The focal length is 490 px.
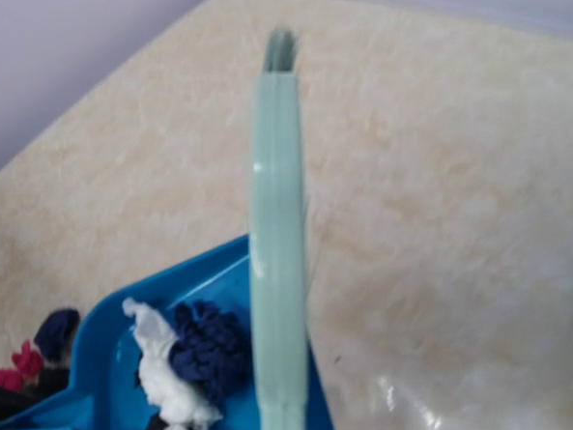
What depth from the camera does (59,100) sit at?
0.708 m

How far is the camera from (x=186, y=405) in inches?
7.08

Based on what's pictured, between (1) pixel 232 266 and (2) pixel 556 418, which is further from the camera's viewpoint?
(2) pixel 556 418

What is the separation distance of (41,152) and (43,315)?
0.285 meters

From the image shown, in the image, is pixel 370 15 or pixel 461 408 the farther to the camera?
pixel 370 15

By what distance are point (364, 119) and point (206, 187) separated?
6.55 inches

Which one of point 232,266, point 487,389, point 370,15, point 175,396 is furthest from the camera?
point 370,15

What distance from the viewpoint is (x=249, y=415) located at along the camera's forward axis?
0.603 feet

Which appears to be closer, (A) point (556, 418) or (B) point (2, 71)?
(A) point (556, 418)

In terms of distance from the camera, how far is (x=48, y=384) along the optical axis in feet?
1.170

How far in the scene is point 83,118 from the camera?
2.110 feet

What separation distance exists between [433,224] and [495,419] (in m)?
0.153

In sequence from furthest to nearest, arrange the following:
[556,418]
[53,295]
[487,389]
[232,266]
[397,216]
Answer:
[53,295], [397,216], [487,389], [556,418], [232,266]

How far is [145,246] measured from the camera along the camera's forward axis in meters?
0.446

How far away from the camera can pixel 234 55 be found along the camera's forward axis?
619 mm

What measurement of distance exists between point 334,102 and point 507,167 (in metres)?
0.190

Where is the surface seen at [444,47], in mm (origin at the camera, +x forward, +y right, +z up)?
(502, 171, 180)

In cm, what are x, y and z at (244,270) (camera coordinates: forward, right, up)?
(23.2, -2.0, -2.6)

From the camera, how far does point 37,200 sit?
0.554 m

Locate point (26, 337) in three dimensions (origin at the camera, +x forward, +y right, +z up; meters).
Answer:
(0.418, -0.242, -0.114)

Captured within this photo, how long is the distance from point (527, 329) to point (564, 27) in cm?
36.2

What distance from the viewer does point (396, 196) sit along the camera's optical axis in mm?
397

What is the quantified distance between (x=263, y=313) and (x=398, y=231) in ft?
0.995
